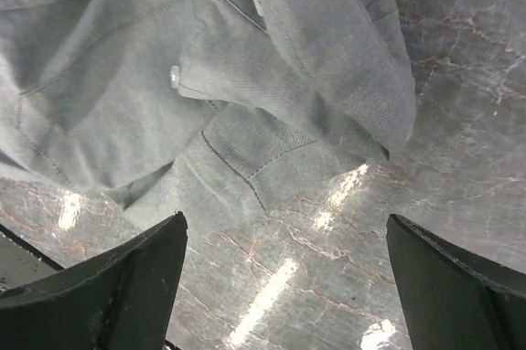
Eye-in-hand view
Prompt: How far must you still advance to be level with the button near (175, 77)?
Response: Around 7.9 cm.

Prompt: Does the hand's line of travel pass the button near (175, 77) at a distance of 4 cm or less? (yes/no)
Response: No.

